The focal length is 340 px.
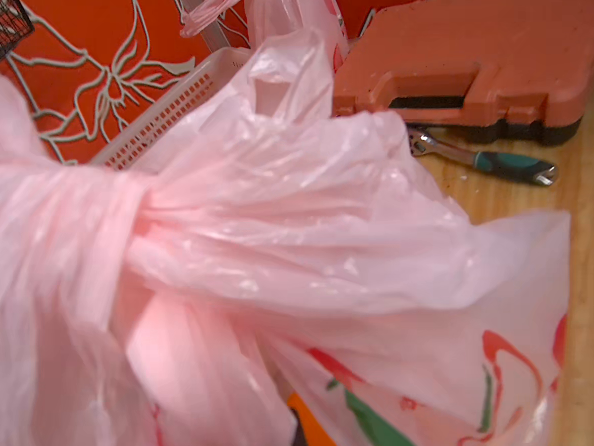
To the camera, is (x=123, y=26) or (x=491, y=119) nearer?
(x=491, y=119)

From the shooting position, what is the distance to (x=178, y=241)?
76mm

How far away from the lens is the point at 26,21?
16.28 inches

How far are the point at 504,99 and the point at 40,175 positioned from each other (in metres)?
0.360

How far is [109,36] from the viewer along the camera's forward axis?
2.047ft

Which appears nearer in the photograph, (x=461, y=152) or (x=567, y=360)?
(x=567, y=360)

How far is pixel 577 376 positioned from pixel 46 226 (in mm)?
297

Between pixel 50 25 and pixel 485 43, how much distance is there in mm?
634

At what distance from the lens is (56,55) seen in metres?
0.550

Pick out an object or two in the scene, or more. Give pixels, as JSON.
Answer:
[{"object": "knot", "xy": [138, 213]}]

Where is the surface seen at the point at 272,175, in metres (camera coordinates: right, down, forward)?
(-0.006, -0.011, 0.087)

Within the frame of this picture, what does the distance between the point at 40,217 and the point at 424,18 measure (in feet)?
1.607

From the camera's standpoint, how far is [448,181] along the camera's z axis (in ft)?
1.165

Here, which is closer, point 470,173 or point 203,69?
point 470,173

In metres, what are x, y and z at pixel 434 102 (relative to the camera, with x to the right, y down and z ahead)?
(0.149, -0.123, 0.386)

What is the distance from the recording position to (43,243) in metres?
0.066

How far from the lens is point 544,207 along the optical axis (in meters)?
0.298

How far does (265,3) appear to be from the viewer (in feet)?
1.424
